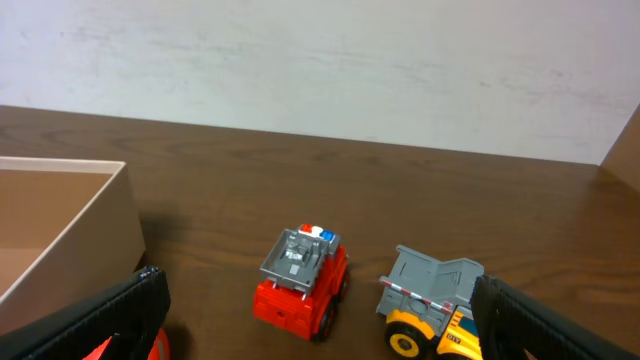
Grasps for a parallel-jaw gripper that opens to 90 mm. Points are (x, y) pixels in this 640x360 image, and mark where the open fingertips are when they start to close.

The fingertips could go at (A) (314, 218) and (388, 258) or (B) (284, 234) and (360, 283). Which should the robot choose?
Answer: B

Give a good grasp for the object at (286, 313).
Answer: [[246, 275], [355, 262]]

